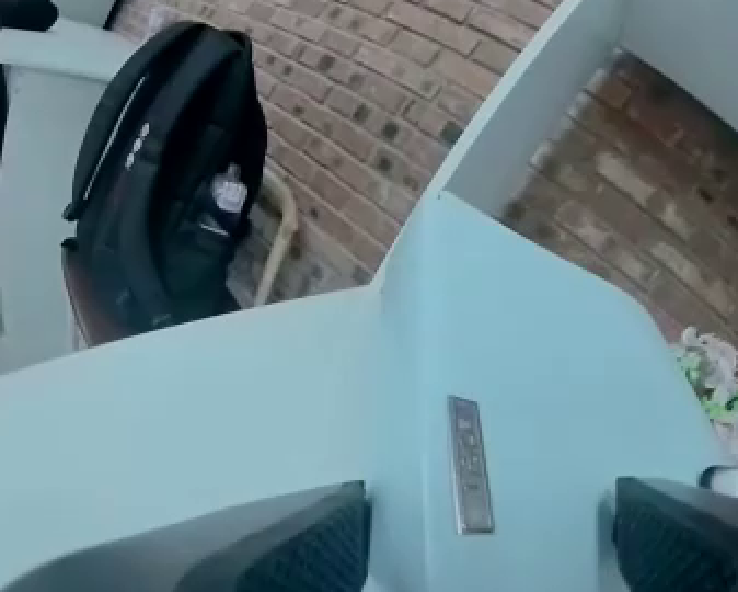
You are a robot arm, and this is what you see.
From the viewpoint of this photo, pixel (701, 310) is 397 millimeters away.
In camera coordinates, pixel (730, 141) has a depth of 325 millimeters.
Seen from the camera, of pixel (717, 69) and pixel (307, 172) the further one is pixel (307, 172).
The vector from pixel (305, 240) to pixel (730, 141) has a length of 944 millimeters.
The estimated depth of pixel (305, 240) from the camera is 857 millimeters.
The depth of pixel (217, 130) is 536 millimeters.
